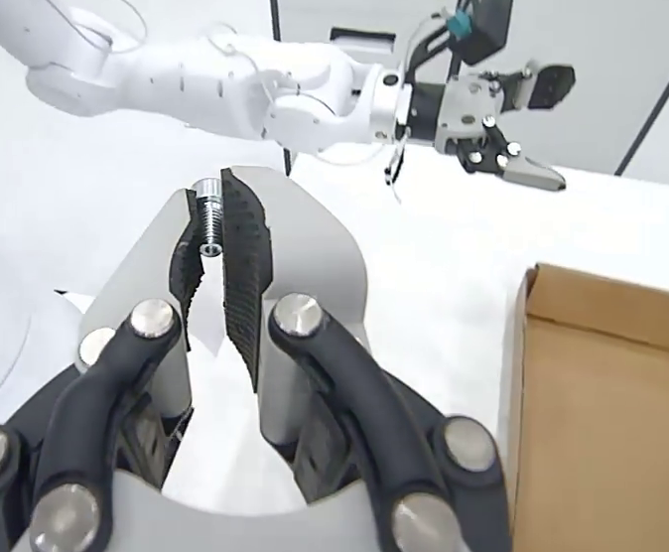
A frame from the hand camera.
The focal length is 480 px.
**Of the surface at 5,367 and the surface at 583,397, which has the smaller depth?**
surface at 5,367

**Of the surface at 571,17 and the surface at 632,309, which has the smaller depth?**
surface at 632,309

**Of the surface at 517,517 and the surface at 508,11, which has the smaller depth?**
surface at 508,11

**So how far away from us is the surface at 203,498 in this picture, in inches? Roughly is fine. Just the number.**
19

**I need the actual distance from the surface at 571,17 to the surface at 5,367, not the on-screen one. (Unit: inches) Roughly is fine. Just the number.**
35

